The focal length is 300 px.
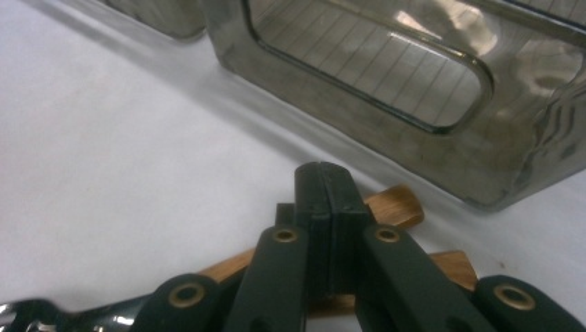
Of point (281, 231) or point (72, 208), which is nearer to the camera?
point (281, 231)

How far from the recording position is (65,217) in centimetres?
12.6

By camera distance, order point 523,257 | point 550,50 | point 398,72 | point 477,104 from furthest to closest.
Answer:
point 398,72
point 523,257
point 477,104
point 550,50

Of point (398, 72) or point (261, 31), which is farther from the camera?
point (398, 72)

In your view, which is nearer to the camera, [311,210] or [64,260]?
[311,210]

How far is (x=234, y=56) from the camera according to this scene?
5.53 inches

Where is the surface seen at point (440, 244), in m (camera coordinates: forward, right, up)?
(0.115, 0.057, -0.030)

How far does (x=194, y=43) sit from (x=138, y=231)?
0.106 metres

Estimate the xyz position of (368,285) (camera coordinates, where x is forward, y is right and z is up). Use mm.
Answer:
(68, 17, -27)

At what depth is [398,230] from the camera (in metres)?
0.071

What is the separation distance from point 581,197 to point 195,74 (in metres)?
0.182

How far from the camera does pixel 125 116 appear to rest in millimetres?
148

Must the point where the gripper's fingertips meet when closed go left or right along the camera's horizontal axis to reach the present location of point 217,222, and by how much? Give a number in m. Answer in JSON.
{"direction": "left", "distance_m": 0.039}

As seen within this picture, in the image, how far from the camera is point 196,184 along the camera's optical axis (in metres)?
0.130

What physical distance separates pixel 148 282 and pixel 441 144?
0.117 meters

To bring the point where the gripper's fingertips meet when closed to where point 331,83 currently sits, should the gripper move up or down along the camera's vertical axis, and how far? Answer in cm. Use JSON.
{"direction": "up", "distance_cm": 3.7}

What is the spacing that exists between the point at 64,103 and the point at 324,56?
0.136m

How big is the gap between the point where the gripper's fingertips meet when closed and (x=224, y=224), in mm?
41

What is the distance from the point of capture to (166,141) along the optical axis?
141mm

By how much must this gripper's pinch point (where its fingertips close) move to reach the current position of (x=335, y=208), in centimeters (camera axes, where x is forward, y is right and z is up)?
(-3.6, 0.2, -0.4)

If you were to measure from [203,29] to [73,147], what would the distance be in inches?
3.58

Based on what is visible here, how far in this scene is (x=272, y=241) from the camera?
0.222ft

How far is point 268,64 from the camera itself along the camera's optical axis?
0.128 m

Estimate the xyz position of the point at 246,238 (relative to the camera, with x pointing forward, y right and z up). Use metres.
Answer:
(0.119, -0.018, -0.029)

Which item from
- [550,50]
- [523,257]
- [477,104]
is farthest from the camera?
[523,257]

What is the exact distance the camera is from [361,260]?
0.234ft
